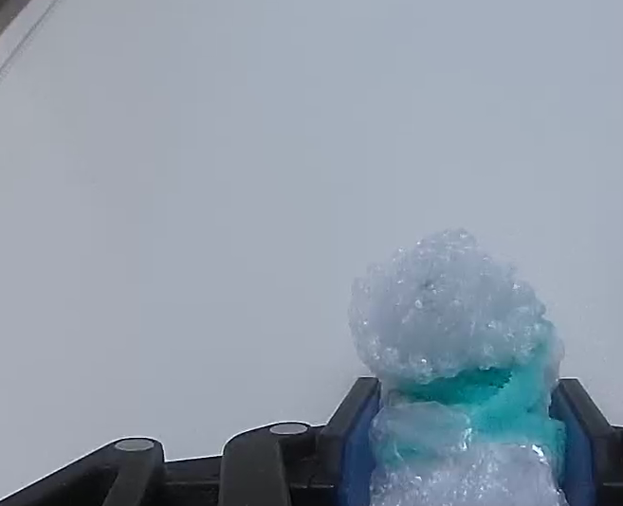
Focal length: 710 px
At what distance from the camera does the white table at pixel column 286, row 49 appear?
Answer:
Around 28.3 cm.
